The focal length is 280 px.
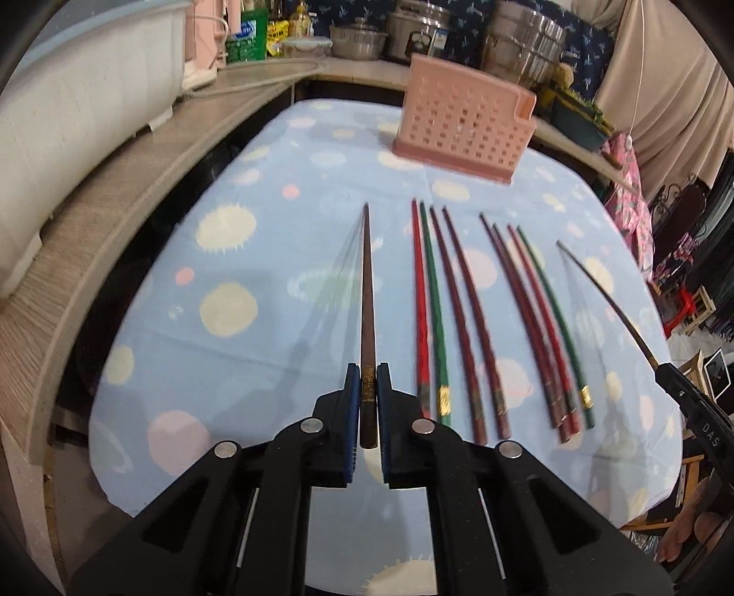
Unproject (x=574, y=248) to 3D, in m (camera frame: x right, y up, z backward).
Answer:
(0.281, 0.066, -0.306)

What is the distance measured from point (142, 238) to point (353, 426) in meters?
0.585

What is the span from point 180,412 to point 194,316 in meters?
0.075

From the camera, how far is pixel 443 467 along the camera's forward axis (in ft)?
0.198

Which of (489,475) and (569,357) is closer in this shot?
(489,475)

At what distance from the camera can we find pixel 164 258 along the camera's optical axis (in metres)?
0.212

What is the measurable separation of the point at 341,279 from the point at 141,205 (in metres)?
0.184

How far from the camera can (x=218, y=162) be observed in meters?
0.417

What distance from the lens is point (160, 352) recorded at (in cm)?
16.7

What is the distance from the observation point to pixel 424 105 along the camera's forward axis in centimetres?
28.7

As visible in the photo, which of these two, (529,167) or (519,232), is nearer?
(519,232)

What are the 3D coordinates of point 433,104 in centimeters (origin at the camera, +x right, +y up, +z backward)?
(8.2, 24.0, -28.6)

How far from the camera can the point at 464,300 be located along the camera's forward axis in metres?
0.232

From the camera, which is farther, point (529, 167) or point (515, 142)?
point (529, 167)

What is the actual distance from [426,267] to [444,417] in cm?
13.0

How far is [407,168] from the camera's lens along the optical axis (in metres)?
0.336

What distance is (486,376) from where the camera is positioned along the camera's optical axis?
0.195 meters
